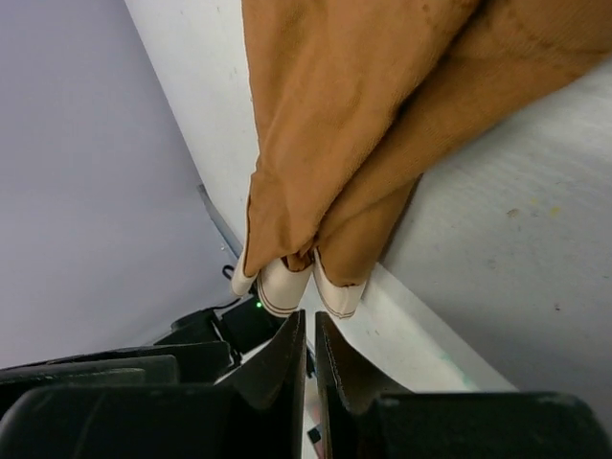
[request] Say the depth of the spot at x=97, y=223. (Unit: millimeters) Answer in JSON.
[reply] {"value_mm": 642}
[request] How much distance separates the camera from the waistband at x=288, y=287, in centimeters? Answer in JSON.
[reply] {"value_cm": 18.7}
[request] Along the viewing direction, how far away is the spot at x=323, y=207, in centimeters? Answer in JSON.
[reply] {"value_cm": 12.5}
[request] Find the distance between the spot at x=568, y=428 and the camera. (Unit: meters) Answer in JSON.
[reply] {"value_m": 0.029}
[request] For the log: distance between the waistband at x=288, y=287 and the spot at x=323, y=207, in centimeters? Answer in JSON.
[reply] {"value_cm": 7.4}
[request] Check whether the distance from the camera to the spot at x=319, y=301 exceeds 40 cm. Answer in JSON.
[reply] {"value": false}
